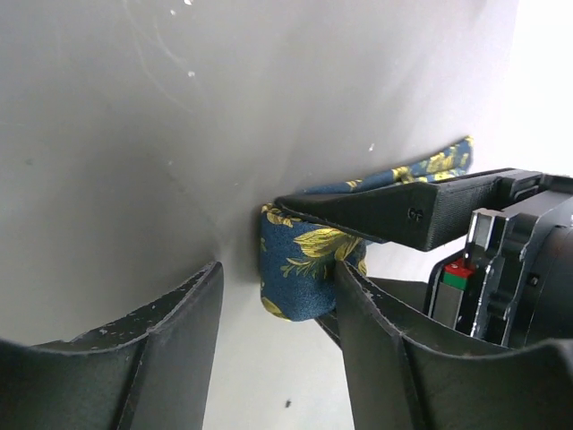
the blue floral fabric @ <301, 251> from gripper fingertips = 1.5 centimeters.
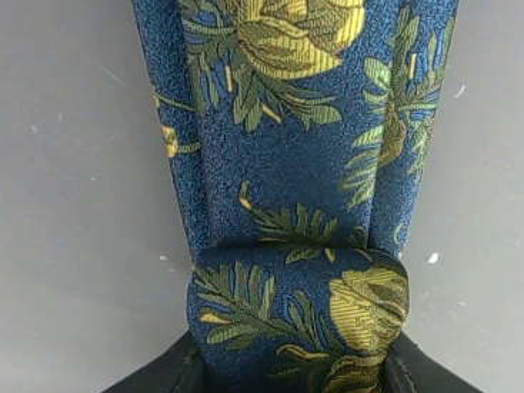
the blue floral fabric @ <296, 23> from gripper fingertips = 8.5 centimeters.
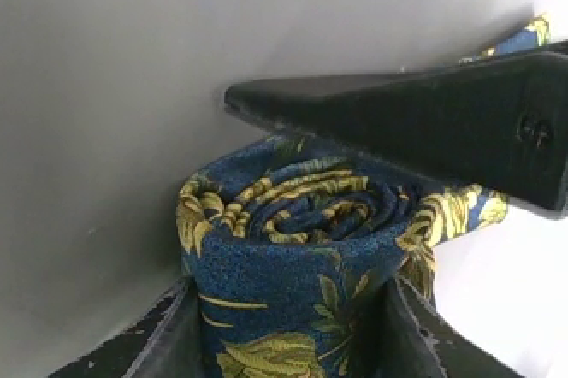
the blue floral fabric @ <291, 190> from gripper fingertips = 2.1 centimeters.
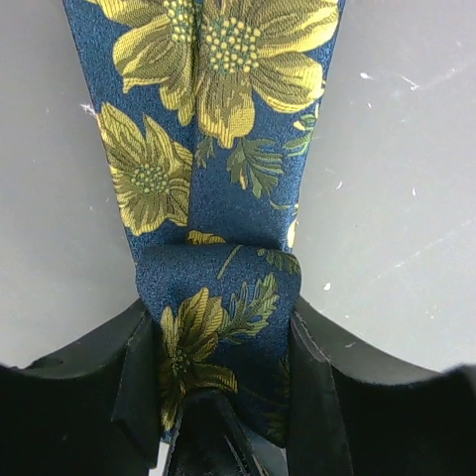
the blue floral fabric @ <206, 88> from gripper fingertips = 7.8 centimeters.
